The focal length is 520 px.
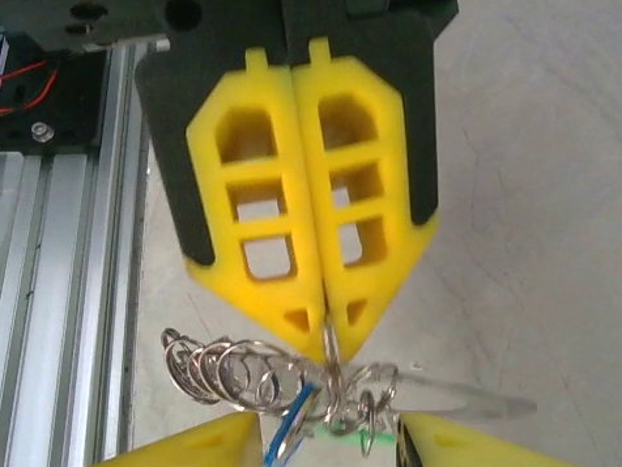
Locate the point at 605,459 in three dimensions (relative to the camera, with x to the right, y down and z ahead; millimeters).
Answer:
(169, 129, 284)

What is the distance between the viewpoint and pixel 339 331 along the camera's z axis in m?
0.106

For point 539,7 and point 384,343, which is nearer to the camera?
point 384,343

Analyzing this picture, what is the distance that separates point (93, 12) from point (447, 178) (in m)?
0.299

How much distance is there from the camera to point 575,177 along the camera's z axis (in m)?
0.370

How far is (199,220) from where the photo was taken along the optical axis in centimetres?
9.6

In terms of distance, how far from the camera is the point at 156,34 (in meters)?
0.111

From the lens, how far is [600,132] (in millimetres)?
389

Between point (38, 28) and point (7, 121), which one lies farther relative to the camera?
point (7, 121)

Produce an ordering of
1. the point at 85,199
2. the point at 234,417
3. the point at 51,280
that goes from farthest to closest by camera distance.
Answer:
the point at 85,199
the point at 51,280
the point at 234,417

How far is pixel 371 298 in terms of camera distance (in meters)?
0.106

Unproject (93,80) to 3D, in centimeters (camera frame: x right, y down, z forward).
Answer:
(-15.4, -10.8, 36.8)

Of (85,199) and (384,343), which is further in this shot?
(85,199)

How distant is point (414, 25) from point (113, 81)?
0.340m

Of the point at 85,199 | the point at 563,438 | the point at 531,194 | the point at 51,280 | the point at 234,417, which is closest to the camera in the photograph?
the point at 234,417

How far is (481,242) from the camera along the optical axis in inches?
13.44

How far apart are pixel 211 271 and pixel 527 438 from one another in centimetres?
26.1

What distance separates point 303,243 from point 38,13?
0.064 meters

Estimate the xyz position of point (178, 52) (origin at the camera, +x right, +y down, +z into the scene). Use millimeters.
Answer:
(-23, -31, 90)

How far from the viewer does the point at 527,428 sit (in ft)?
0.950

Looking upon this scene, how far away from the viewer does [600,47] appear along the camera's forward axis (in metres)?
0.431

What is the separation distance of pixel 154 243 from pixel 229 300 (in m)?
0.240
